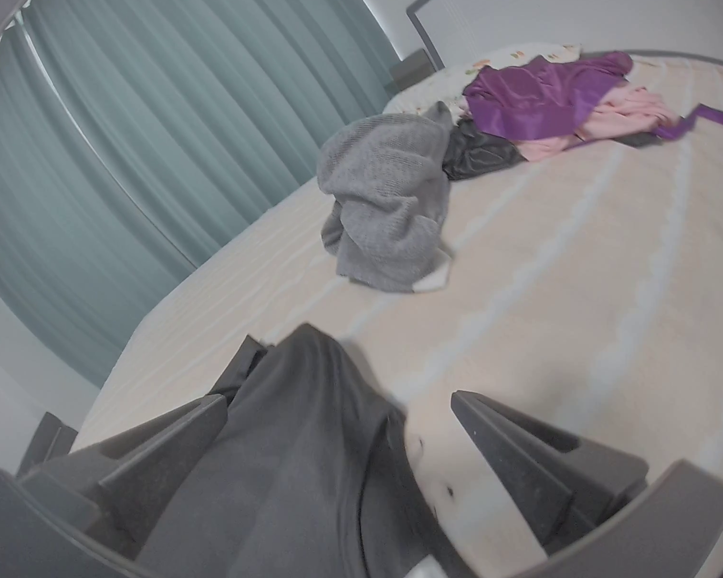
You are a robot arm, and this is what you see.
<question>Of the two, the spot at x=143, y=374 and the spot at x=466, y=324, which one is farther back?
A. the spot at x=143, y=374 B. the spot at x=466, y=324</question>
<answer>A</answer>
<question>How much more distant from the viewpoint is the spot at x=324, y=301 than the spot at x=525, y=400?
A. 7.3 cm B. 15.1 cm C. 3.5 cm</question>
<answer>B</answer>
<question>For this image, is the spot at x=526, y=271 less than 7 cm away from the camera?
A. No B. Yes</question>
<answer>A</answer>
<question>The spot at x=352, y=346 is how far from the spot at x=324, y=301?
A. 5.2 cm B. 8.0 cm C. 3.4 cm D. 2.2 cm</question>
<answer>B</answer>
<question>Distance of the spot at x=426, y=219 from the lens?
A. 18.0 cm B. 35.1 cm</question>
<answer>A</answer>
<question>how far is it the spot at x=466, y=324 to the spot at x=426, y=219
A. 38.4 cm B. 17.6 cm C. 8.0 cm</question>
<answer>C</answer>
